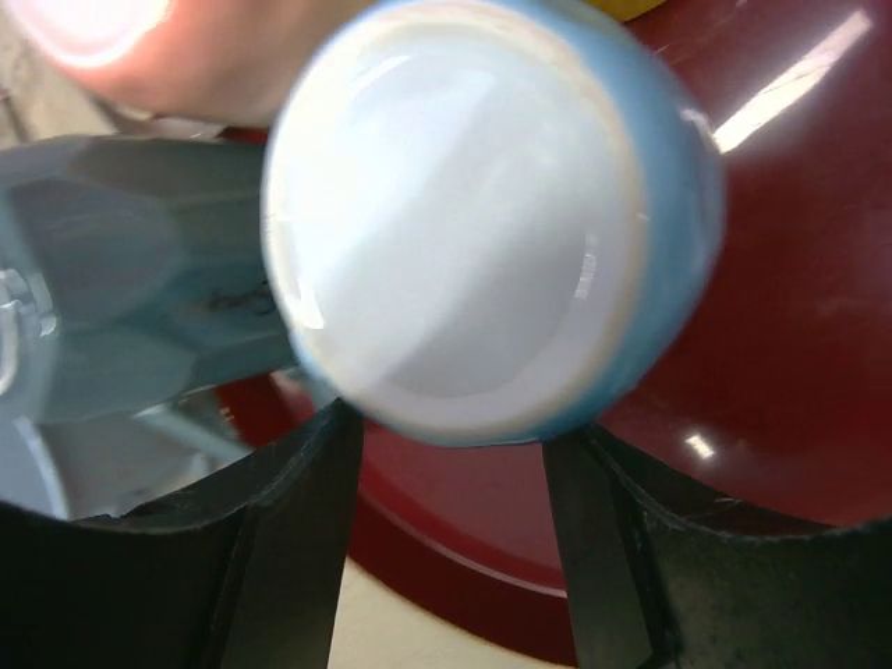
To avoid the dark red plate at (781, 279), does the gripper go right or left?
Left.
Which way must the dark red plate at (781, 279) move to reach the light blue mug at (474, 223), left or right?
Left.
Destination is the light blue mug at (474, 223). Moving the dark red plate at (781, 279) there: closer to the camera or farther from the camera?
Closer.
